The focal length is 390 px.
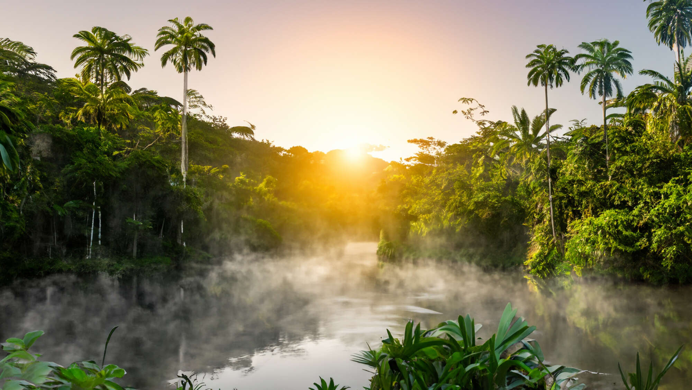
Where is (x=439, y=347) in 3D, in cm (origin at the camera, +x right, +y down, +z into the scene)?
(57, 93, 240)

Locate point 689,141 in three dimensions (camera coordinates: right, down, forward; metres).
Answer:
(14.56, -2.26, 16.67)

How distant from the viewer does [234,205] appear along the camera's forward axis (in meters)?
35.4

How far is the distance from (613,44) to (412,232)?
2069 centimetres

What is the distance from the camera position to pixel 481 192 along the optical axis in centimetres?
2545

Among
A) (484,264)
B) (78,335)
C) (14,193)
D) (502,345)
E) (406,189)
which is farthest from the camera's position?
(406,189)

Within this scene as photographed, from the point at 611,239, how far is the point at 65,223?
24.6m

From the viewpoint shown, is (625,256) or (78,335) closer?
(78,335)

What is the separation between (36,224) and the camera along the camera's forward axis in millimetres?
18203

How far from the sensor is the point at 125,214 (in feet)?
72.3

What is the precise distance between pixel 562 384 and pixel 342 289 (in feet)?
62.4

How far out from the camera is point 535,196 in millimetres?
20703

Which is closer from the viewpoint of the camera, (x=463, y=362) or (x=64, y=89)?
(x=463, y=362)

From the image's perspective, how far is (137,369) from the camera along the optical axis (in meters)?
8.73

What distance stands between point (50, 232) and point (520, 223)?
2629 centimetres

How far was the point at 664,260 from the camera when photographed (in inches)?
611

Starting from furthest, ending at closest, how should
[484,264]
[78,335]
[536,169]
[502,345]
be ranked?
[484,264] → [536,169] → [78,335] → [502,345]

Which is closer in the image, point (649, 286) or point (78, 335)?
point (78, 335)

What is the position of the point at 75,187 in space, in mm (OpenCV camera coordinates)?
(-13443, -396, 19562)

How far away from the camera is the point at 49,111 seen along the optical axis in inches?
808

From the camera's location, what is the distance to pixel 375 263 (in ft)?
110

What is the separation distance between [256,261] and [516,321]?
3132 cm

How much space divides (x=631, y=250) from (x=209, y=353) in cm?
1624
